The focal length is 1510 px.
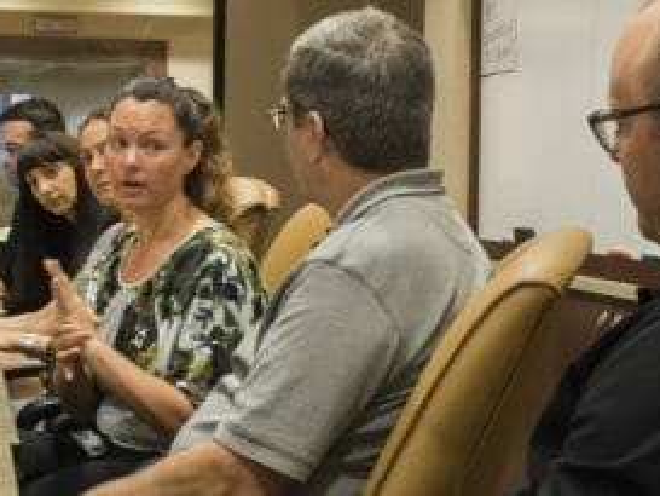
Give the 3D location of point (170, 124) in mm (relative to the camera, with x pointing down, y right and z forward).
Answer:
(-218, -282, 2660)

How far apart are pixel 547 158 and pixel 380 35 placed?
180 centimetres

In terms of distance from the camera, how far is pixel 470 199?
453 cm

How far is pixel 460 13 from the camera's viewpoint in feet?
15.2

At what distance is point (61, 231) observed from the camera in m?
4.18

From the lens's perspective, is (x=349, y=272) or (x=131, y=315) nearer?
(x=349, y=272)

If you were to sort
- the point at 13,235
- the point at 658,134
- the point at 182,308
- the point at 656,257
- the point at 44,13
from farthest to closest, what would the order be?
the point at 44,13, the point at 13,235, the point at 656,257, the point at 182,308, the point at 658,134

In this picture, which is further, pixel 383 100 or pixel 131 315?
pixel 131 315

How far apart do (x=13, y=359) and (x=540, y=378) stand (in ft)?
3.28

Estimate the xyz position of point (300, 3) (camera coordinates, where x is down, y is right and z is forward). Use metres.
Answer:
(-1.02, -0.12, 6.32)

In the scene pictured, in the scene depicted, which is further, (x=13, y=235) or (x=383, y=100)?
(x=13, y=235)

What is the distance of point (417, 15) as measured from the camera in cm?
572

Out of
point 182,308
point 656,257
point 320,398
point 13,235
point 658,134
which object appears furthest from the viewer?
point 13,235

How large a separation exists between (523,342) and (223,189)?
1290 millimetres

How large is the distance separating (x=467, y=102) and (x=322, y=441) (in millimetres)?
2914

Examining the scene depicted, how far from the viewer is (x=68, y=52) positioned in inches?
312

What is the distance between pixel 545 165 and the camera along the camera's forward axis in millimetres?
3756

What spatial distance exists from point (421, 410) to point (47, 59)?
21.8 feet

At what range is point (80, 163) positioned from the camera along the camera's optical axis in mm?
4175

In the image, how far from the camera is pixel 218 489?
69.9 inches

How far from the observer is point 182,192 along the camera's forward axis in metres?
2.65

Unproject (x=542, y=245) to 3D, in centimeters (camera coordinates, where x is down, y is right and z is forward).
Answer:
(0, 23, 160)

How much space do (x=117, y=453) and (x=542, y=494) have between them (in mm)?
1220
